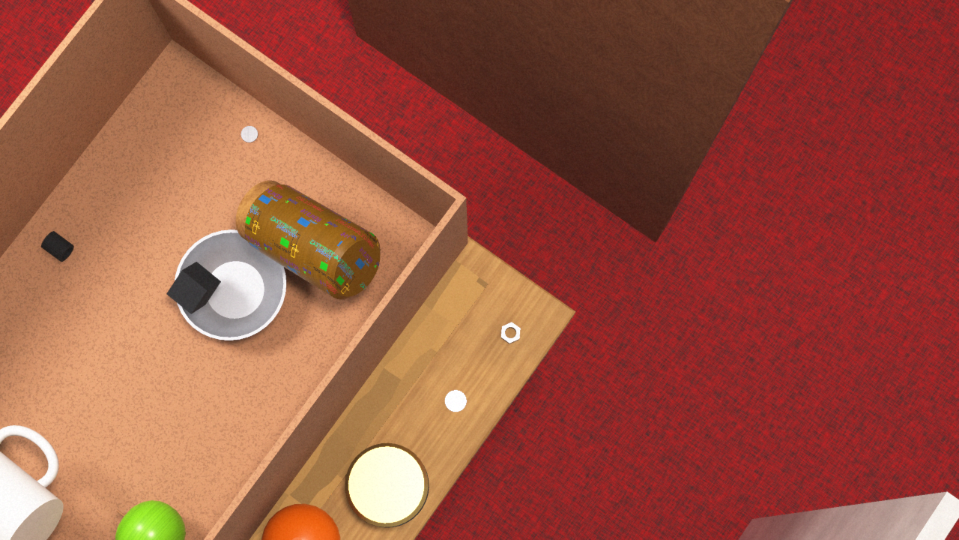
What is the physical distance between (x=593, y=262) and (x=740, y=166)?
27.2 cm

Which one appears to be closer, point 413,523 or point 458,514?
point 413,523

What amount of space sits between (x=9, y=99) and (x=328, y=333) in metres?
1.02

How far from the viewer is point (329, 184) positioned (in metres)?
1.73

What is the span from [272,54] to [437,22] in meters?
0.44

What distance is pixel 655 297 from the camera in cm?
243.3

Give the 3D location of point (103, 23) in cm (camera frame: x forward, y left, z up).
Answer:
(157.3, 36.7, 24.0)

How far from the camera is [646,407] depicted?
94.64 inches

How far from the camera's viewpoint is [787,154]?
8.108ft

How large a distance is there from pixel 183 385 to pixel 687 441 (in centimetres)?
94.4

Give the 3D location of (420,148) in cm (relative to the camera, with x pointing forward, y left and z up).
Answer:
(247.3, 9.0, 18.5)

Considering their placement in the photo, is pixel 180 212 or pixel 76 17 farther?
pixel 76 17

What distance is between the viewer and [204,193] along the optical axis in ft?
5.68

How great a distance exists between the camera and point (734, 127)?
8.133 ft

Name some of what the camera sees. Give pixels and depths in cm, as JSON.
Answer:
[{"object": "cap", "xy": [57, 246], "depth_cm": 169.8}, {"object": "bowl", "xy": [238, 289], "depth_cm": 170.8}]

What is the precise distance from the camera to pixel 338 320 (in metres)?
1.71

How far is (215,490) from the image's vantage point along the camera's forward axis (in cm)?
167.5

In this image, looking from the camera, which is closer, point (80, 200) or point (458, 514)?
point (80, 200)
